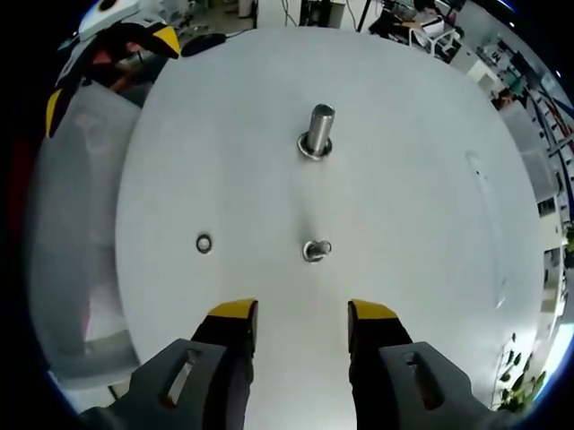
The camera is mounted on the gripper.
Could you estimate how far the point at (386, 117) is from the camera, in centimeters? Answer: 22.3 centimeters.
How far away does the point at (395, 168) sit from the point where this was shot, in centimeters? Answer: 20.2 centimeters.
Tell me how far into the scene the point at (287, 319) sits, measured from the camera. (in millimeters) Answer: 158 millimeters.
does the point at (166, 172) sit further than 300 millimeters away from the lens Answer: No.
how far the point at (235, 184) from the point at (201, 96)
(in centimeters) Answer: 17.5 centimeters.
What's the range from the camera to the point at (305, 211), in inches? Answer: 7.2 inches.
